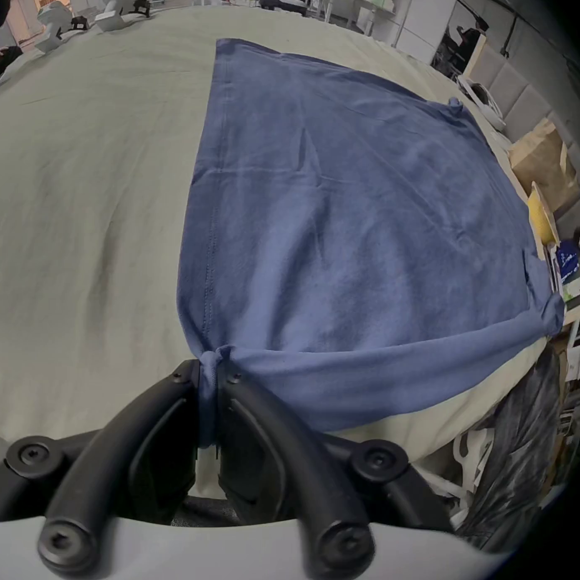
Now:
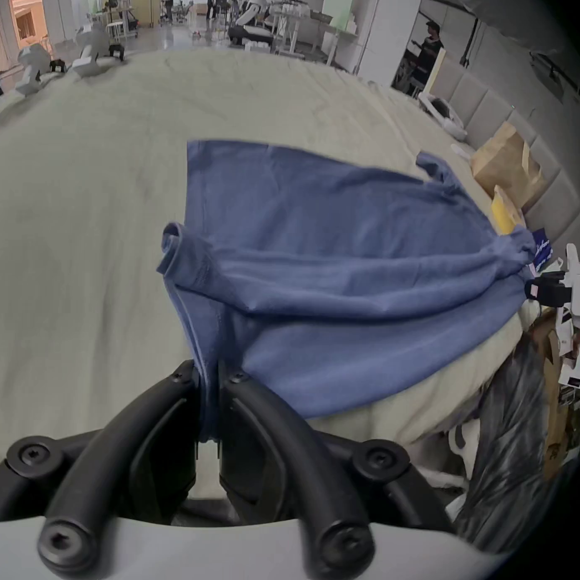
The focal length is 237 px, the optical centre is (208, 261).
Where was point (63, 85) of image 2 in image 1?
[85, 39]
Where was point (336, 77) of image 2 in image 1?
[374, 44]
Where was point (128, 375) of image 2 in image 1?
[129, 324]
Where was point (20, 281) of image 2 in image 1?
[20, 217]
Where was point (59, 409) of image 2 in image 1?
[44, 362]
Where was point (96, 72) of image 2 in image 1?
[120, 26]
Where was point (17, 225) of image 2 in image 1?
[25, 162]
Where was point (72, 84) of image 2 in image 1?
[94, 36]
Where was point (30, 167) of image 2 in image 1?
[44, 109]
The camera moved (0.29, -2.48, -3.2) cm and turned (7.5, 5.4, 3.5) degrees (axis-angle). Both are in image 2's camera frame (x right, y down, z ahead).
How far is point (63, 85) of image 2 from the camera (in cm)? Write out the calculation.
In image 1: (85, 39)
Lens distortion: too large to triangulate
Depth: about 46.4 cm
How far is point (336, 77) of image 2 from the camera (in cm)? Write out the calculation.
In image 1: (374, 44)
Lens distortion: too large to triangulate
Depth: about 58.9 cm
